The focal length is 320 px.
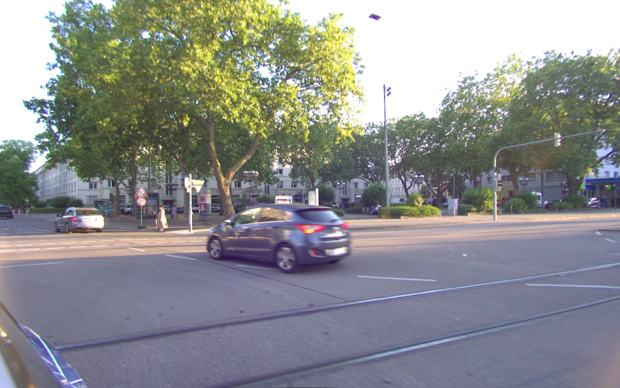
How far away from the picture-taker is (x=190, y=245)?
40.7ft

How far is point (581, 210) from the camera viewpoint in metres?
38.4

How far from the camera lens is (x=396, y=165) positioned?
75.3 metres

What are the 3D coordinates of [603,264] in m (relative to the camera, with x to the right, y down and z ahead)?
(6.89, 1.59, 7.44)

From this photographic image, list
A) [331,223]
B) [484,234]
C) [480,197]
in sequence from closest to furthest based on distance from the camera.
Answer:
1. [331,223]
2. [484,234]
3. [480,197]

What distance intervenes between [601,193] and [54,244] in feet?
258

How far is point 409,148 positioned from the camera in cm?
5961

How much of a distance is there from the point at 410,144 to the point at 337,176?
51.0 feet

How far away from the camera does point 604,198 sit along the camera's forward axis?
59.7 metres

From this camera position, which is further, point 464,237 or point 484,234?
point 484,234

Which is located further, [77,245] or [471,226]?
[471,226]

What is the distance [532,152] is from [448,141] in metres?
20.6

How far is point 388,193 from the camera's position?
30482 millimetres

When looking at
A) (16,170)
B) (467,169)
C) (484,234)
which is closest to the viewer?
(484,234)

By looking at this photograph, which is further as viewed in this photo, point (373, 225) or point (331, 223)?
point (373, 225)

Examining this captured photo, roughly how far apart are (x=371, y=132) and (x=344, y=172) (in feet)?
44.7

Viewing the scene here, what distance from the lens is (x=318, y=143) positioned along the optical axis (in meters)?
27.7

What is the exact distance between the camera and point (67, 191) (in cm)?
7812

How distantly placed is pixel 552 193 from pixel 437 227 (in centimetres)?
5351

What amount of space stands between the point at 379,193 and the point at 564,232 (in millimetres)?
19488

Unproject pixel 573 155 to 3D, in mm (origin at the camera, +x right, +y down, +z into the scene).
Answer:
(30377, -4146, 36432)

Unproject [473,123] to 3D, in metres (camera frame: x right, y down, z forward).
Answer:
(26.14, -10.52, 50.01)

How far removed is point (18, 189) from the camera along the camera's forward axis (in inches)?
2868
